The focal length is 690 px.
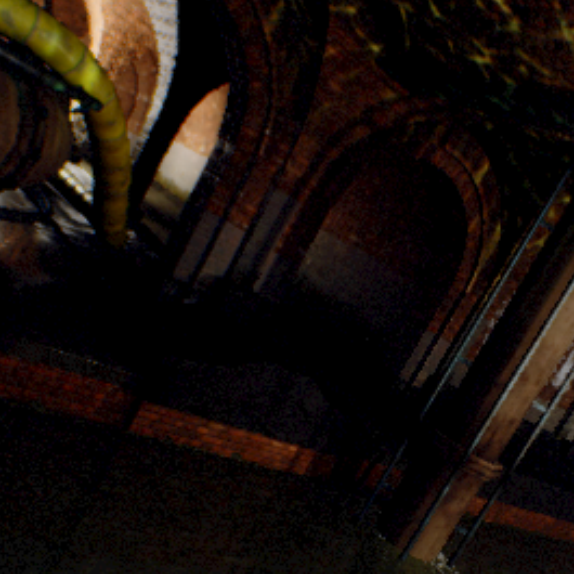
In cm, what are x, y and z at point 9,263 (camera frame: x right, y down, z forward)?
(-324, -15, 957)

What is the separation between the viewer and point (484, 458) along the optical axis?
9.00m

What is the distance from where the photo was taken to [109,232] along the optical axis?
10.6 metres

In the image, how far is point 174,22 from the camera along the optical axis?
1472cm

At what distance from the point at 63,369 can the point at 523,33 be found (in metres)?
5.94

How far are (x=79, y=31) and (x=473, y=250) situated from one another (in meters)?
15.4

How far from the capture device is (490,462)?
9034mm

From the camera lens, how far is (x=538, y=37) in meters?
6.70

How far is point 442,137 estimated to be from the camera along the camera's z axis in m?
12.0

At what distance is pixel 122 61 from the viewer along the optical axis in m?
19.7

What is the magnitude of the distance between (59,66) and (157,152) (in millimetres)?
7572

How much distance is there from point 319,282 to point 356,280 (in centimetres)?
140

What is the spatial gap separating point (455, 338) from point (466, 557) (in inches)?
177

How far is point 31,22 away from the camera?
306 inches

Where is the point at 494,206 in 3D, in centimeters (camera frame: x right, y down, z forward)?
(393, -145, 1299)

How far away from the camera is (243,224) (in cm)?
1103

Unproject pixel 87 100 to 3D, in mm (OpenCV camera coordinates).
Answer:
(-1499, -1396, 6493)

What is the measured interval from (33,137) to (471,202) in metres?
8.62
